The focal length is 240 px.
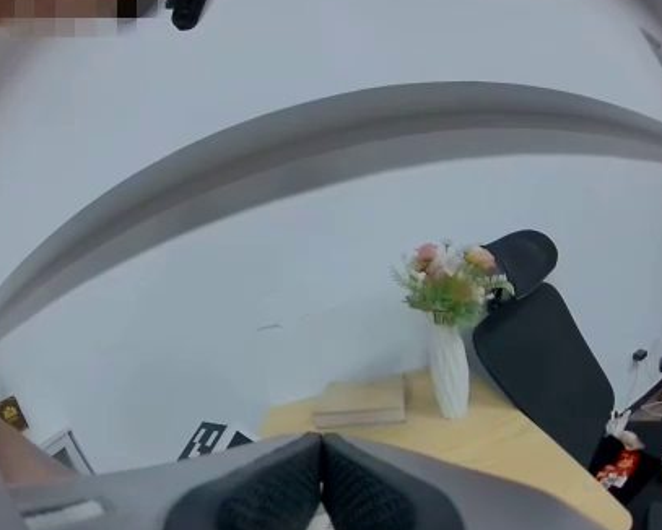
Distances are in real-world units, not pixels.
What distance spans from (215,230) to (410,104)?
677 mm

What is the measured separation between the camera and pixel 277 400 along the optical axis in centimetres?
69.3

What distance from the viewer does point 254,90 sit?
0.556 m

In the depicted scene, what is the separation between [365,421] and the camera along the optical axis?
0.490m

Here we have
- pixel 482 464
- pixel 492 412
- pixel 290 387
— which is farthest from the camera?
pixel 290 387

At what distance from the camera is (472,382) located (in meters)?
0.538

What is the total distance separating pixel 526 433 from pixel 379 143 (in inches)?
31.76

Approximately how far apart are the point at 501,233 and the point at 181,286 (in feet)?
3.394

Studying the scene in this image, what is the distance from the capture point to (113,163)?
0.552 metres

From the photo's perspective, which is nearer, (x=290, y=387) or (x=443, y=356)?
(x=443, y=356)

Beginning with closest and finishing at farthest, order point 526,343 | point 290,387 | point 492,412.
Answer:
1. point 492,412
2. point 526,343
3. point 290,387

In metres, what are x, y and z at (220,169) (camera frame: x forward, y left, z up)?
(0.717, 0.335, 0.302)

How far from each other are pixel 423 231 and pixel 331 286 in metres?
0.319

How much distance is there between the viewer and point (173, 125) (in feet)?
1.814

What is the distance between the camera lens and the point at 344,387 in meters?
0.621

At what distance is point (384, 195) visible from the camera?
71.8 cm

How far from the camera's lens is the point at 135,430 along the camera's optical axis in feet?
2.271

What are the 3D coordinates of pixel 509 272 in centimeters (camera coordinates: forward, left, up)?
(44.4, -36.4, -0.3)

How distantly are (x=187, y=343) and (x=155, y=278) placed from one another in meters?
0.242

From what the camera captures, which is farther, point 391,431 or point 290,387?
point 290,387

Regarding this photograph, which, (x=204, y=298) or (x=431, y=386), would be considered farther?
(x=204, y=298)

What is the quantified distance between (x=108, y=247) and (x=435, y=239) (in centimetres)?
110.5

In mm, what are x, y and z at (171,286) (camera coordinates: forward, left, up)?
(706, 511, -55)
